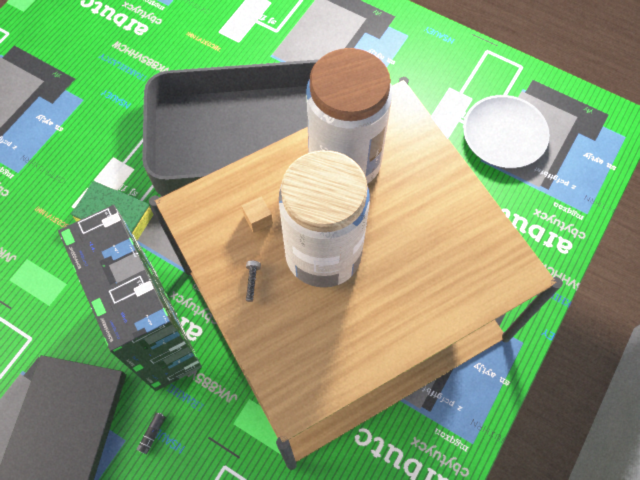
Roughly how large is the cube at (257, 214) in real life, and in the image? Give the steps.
Physical span: about 3.0 cm
Edges: (251, 202), (263, 227)
Span in pixels = sqrt((263 - 251)^2 + (227 - 202)^2) = 28 px
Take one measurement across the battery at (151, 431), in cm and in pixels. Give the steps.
Physical span: about 5.0 cm
Edges: (142, 451), (161, 413)
Span in pixels = sqrt((161 - 142)^2 + (451 - 413)^2) = 42 px
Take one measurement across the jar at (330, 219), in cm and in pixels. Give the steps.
Physical span: about 7.4 cm
Edges: (281, 219), (366, 219)
Span in pixels = 366 - 281 = 85 px
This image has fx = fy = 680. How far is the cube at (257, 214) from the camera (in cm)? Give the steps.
Distance = focal length * physical span / span in pixels = 680 * 3.0 / 28 = 72.9 cm
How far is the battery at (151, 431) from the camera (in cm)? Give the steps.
Distance = focal length * physical span / span in pixels = 680 * 5.0 / 42 = 81.0 cm
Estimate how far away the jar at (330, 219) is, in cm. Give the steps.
Distance = focal length * physical span / span in pixels = 680 * 7.4 / 85 = 59.2 cm
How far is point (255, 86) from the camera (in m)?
1.055
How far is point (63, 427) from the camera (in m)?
0.836
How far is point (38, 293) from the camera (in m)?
0.930
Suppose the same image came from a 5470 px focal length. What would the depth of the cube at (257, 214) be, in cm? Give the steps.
Distance = focal length * physical span / span in pixels = 5470 * 3.0 / 28 = 586.1 cm
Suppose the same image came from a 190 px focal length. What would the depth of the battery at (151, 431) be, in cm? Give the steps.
Distance = focal length * physical span / span in pixels = 190 * 5.0 / 42 = 22.6 cm
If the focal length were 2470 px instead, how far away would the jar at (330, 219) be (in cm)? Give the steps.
Distance = focal length * physical span / span in pixels = 2470 * 7.4 / 85 = 215.0 cm
